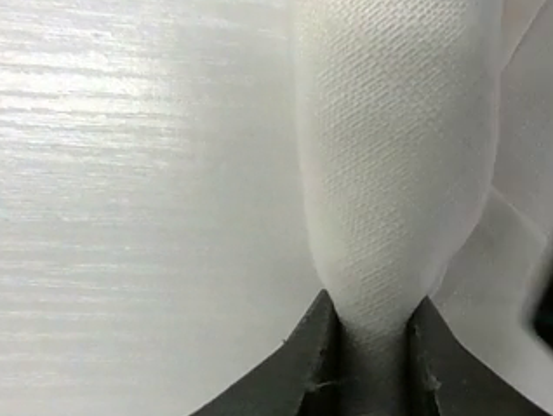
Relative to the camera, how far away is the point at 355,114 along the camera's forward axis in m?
0.13

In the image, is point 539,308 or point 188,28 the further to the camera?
point 539,308

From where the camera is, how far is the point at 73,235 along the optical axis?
149mm

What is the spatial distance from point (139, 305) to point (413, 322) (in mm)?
64

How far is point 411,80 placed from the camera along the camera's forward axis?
0.12 m

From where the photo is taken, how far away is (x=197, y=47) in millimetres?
135

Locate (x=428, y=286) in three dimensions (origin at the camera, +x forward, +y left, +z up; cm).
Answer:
(14.4, -3.3, -1.7)

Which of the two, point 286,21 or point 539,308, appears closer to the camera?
point 286,21

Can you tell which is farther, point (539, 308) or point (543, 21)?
point (539, 308)

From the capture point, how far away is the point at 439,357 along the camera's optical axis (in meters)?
0.10

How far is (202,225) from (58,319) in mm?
39

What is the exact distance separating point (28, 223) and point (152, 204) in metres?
0.03

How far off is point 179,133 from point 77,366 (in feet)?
0.20

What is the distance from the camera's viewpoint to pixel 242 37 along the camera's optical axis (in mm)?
134

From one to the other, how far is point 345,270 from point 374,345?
1.7cm

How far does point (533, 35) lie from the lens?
0.437 feet

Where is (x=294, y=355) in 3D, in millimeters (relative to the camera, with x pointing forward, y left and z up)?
(104, -3, -22)

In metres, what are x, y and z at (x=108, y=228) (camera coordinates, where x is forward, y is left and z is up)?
(0.149, 0.034, -0.004)

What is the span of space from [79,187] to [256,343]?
0.170 feet

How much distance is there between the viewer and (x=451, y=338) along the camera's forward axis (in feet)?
0.35

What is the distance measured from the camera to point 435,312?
124 mm
